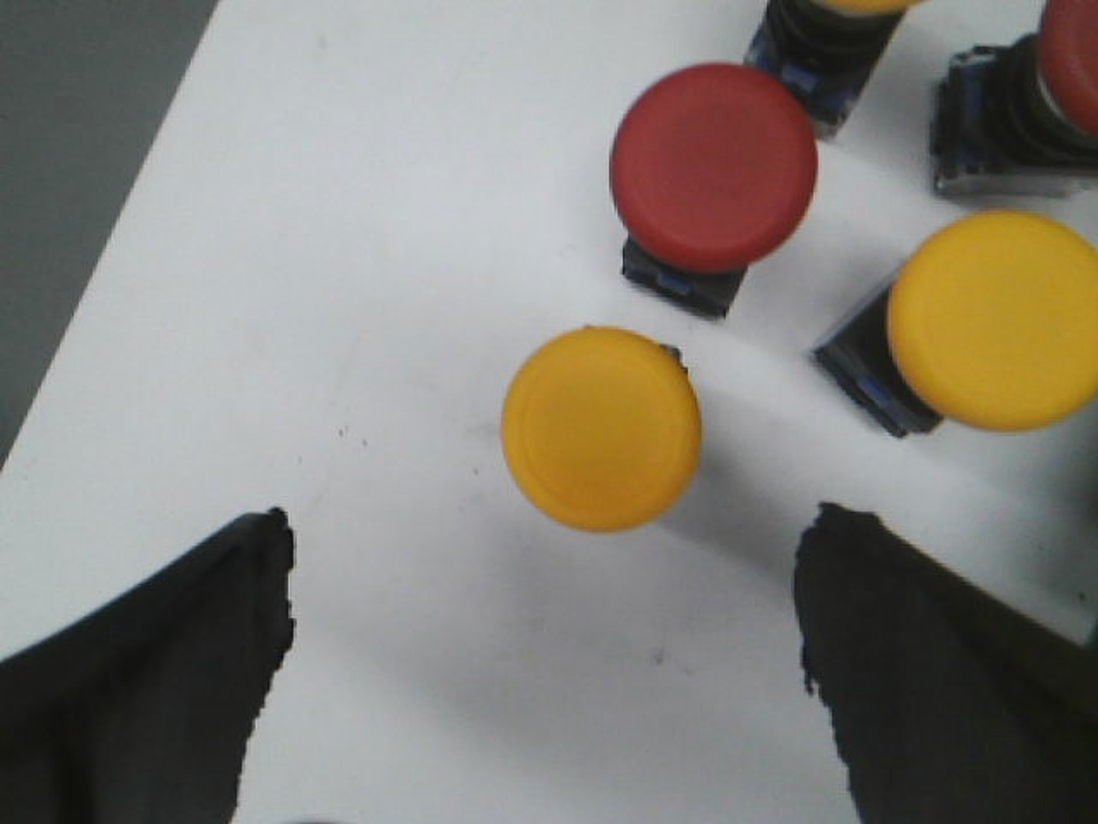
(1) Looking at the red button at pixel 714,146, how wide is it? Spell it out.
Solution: Thirty-eight millimetres
